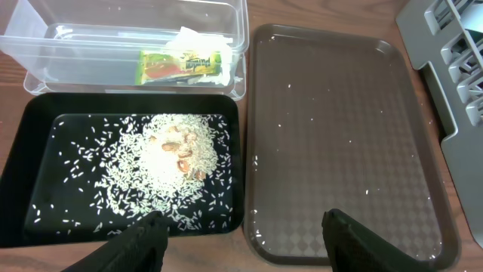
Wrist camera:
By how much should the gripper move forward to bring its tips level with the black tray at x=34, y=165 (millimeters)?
In the gripper's forward direction, the gap from the tips to the black tray at x=34, y=165 measures 188 millimeters.
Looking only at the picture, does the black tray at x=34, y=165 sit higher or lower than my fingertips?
The black tray at x=34, y=165 is higher in the picture.
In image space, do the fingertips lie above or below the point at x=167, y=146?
The fingertips appear below the point at x=167, y=146 in the picture.
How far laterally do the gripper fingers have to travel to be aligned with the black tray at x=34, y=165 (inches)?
The lateral move that lines the hand up with the black tray at x=34, y=165 is 10.4 inches to the left.
